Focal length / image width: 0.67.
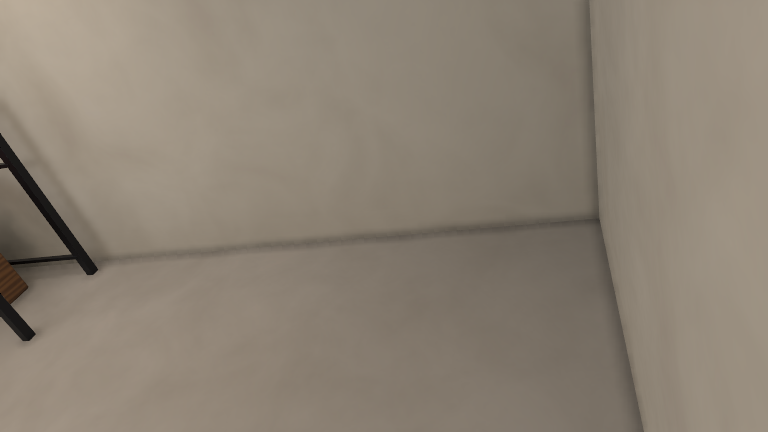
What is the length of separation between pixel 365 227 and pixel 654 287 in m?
1.216

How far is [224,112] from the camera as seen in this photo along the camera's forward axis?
1.736m

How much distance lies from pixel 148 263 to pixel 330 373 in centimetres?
116.6

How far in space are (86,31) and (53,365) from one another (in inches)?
44.22

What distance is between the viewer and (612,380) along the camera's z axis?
3.907 feet

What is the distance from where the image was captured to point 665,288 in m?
0.696

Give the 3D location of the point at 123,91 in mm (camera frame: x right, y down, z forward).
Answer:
(-886, -423, 1771)

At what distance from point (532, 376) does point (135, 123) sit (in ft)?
5.058

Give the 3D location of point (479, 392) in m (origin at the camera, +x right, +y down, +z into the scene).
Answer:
(0.230, 0.426, 1.256)

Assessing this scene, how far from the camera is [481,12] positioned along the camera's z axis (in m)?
1.386

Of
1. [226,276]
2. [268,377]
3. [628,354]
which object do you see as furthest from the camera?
[226,276]

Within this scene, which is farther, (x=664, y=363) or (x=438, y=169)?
(x=438, y=169)

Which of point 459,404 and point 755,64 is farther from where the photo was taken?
point 459,404

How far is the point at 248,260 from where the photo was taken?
6.602ft

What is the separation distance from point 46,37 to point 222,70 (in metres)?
0.614

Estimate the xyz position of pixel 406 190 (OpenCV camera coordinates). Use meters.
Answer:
(0.076, -0.087, 1.767)

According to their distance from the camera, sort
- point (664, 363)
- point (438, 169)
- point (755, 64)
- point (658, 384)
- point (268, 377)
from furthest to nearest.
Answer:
point (438, 169), point (268, 377), point (658, 384), point (664, 363), point (755, 64)

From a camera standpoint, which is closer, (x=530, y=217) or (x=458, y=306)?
(x=458, y=306)

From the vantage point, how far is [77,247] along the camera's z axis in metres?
2.175

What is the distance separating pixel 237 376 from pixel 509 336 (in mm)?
783

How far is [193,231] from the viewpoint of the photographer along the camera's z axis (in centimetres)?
209.5

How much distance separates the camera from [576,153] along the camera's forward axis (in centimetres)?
156.3

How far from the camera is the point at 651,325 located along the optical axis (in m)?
0.843
